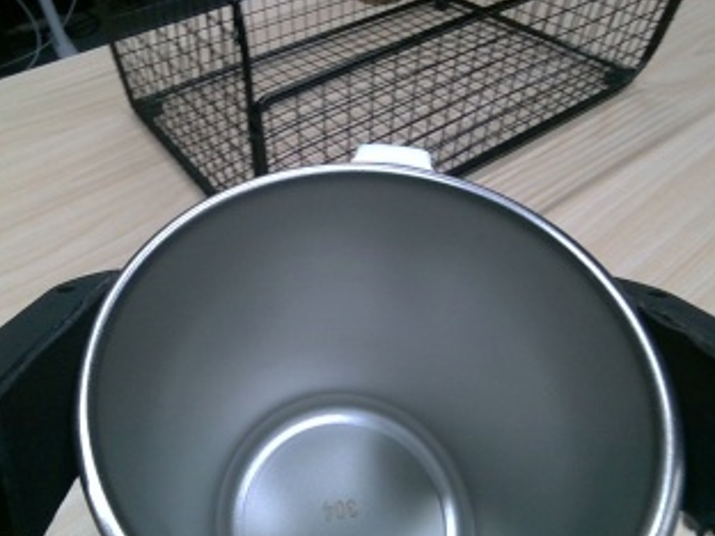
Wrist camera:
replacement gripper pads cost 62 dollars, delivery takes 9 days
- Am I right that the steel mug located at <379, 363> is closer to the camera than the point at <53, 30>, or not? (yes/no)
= Yes
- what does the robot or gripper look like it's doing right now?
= it seems to be holding a round metal container between its black fingers.
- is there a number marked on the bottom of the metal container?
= yes, there is
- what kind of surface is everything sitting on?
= it's a light surface with a wood-grain look.
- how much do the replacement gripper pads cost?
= the replacement gripper pads cost 62 dollars.
